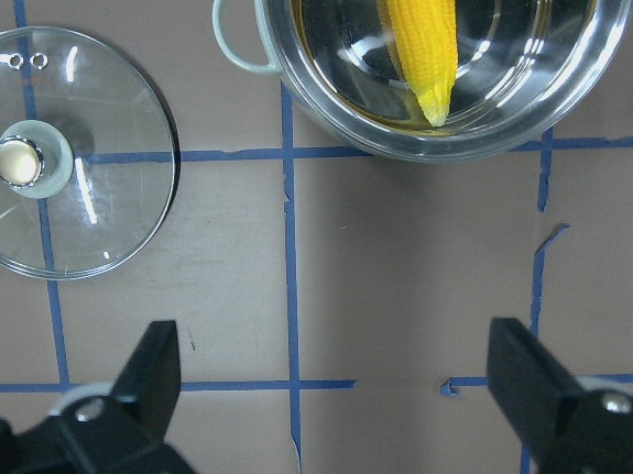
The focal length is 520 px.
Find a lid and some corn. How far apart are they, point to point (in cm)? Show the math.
Lid: at (55, 151), depth ≈ 45.6 cm
Corn: at (419, 23), depth ≈ 37.1 cm
Difference across the image ≈ 31.3 cm
Depth difference = 45.6 − 37.1 = 8.5 cm
Total distance = √(difference across the image² + depth difference²) = √(31.3² + 8.5²) = 32.4 cm
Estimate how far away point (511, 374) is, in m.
0.128
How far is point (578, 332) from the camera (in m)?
0.505
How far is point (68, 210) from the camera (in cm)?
50.0
